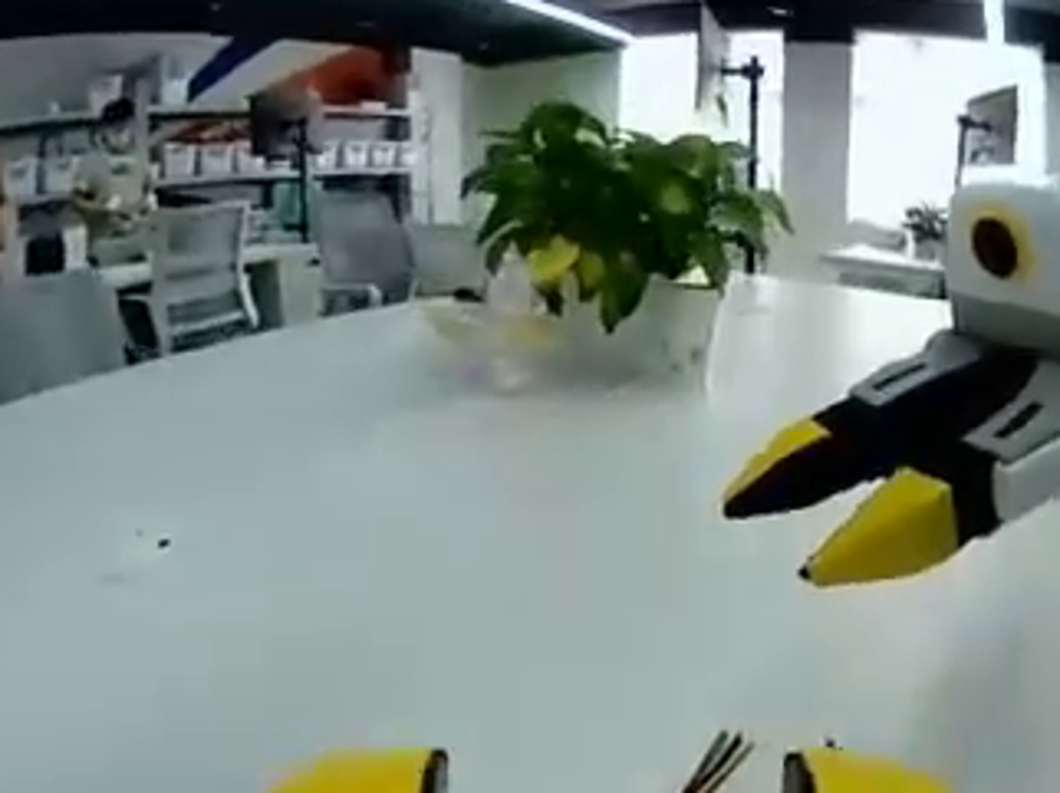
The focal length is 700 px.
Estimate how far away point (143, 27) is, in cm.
389.3
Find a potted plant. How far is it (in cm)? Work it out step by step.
Position in the image: (627, 225)
Edges: (551, 310), (667, 141)
Apparent span = √((667 - 551)² + (310 - 141)²) = 205 px
Real span ≈ 23.8 cm
Distance from the camera = focal length · real span / apparent span = 700 · 23.8 / 205 = 81.3 cm
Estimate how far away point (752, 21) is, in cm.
534.2
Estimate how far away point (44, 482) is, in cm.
47.9
